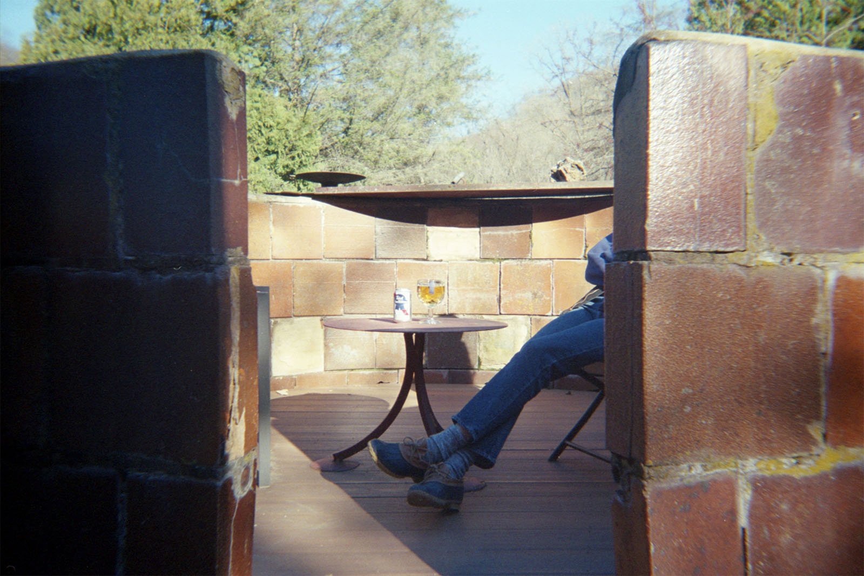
Q: How long do you think the vertical metal bar seen at column 263, row 384 is?
a: 3.6 ft b: 7.9 ft c: 5.3 ft d: 2.4 ft
A: d
Q: Tell me how wide the round table seen at column 410, row 373 is.
a: 2.4 ft b: 1.0 ft c: 3.8 ft d: 1.5 ft
A: a
Q: In this picture, how far from the camera is the vertical metal bar seen at column 263, row 384?
a: 6.4 ft b: 11.5 ft c: 20.7 ft
A: b
